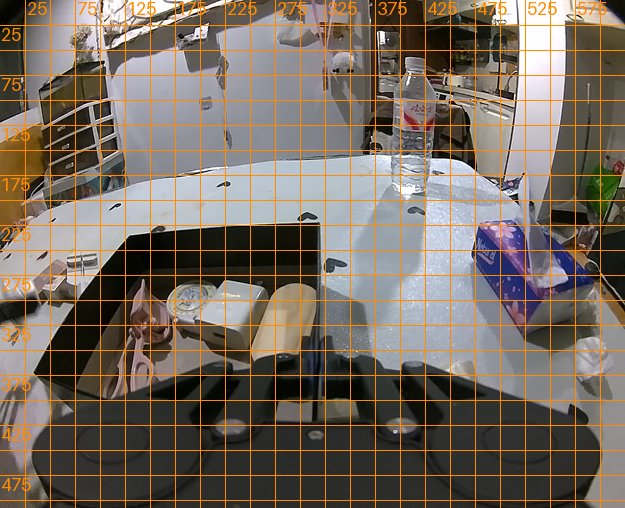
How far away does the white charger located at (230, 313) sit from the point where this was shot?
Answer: The depth of the white charger located at (230, 313) is 218 millimeters.
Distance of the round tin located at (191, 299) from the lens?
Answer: The z-distance from the camera to the round tin located at (191, 299) is 245 millimeters.
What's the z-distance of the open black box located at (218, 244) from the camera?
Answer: The open black box located at (218, 244) is at a depth of 257 millimeters.
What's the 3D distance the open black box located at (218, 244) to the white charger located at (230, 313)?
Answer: A straight line from the open black box located at (218, 244) to the white charger located at (230, 313) would be 73 millimeters long.
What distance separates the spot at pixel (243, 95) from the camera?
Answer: The distance from the camera to the spot at pixel (243, 95) comes out to 1007 millimeters.
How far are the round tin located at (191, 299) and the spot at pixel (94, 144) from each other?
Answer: Between the round tin located at (191, 299) and the spot at pixel (94, 144), the distance is 1152 millimeters.
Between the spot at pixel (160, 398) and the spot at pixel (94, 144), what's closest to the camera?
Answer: Of the spot at pixel (160, 398) and the spot at pixel (94, 144), nearest the camera position is the spot at pixel (160, 398).
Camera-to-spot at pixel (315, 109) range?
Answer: The distance between the lens and the spot at pixel (315, 109) is 1065 millimeters.
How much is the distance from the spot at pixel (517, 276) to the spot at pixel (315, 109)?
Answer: Between the spot at pixel (517, 276) and the spot at pixel (315, 109), the distance is 1097 millimeters.
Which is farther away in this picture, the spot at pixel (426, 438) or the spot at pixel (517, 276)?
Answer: Of the spot at pixel (426, 438) and the spot at pixel (517, 276), the one farther from the camera is the spot at pixel (517, 276).
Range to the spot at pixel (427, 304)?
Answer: The depth of the spot at pixel (427, 304) is 255 millimeters.
